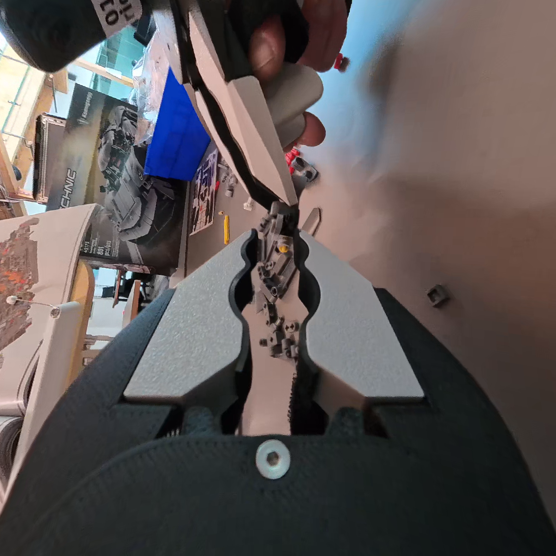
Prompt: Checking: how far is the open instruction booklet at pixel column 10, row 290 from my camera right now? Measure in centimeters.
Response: Around 35.1 centimeters.

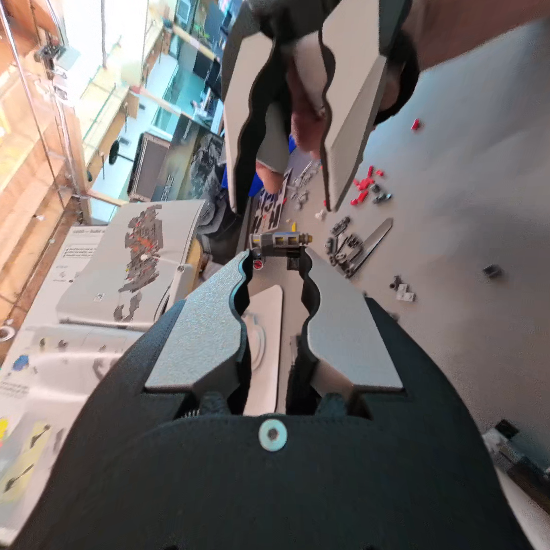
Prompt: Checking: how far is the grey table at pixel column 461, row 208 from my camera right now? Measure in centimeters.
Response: Around 20.8 centimeters.

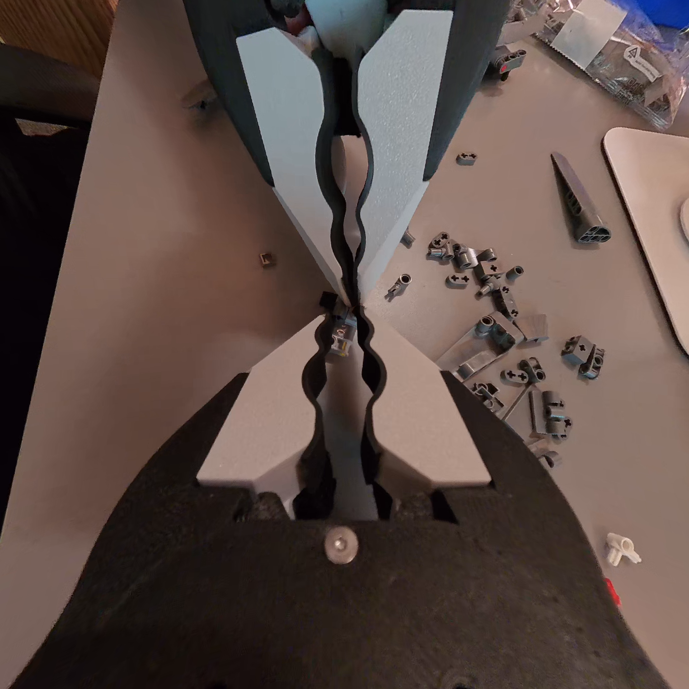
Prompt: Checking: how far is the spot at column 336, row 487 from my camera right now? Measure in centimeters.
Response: Around 14.1 centimeters.

